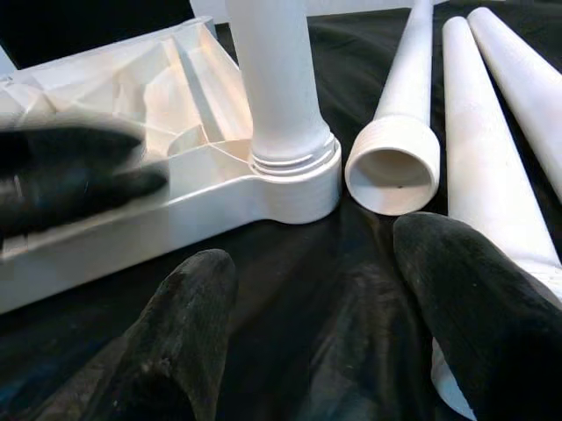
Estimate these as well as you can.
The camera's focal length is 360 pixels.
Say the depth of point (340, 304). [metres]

~0.153 m

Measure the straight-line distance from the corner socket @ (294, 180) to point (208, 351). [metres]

~0.113 m

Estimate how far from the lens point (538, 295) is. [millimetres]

~61 mm

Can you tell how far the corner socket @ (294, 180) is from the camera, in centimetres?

~17.6 cm

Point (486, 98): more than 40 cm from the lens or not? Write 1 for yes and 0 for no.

0

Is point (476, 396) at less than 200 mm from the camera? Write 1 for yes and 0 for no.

1

